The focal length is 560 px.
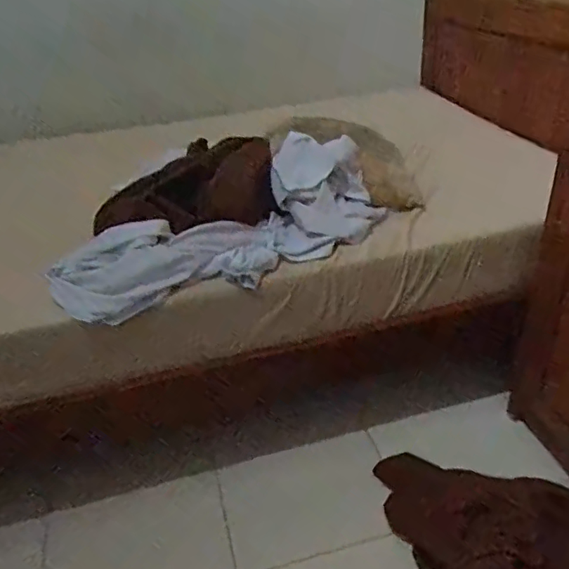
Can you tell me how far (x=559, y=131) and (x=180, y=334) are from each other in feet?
3.845

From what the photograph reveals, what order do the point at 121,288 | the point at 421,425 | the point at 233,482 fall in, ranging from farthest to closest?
the point at 421,425, the point at 233,482, the point at 121,288

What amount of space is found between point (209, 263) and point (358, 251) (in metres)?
0.315

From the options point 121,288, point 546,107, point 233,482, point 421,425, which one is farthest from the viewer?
point 546,107

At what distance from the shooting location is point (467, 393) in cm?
138.6

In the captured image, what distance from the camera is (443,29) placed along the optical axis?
178.0 cm

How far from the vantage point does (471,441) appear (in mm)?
1399

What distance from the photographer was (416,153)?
1.567 m

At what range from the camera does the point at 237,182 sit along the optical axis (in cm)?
126.5

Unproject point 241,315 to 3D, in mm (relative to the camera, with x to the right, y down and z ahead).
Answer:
(-88, 62, 1133)

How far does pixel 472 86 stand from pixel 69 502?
156.8cm

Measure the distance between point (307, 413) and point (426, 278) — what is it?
41.5cm

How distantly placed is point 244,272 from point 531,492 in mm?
767

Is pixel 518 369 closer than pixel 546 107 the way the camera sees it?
Yes

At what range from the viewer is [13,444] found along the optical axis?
0.989 m

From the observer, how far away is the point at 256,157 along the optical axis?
1265 millimetres

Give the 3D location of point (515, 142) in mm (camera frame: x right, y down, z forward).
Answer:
(682, -421, 1646)

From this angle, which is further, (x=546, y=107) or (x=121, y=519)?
(x=546, y=107)

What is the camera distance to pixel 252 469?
1276 millimetres

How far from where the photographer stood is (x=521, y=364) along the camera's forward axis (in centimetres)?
134.0

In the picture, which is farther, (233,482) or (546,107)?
(546,107)

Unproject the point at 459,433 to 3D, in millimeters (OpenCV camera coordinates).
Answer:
(441, 376, 1401)

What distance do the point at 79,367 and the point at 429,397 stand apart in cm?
82.5
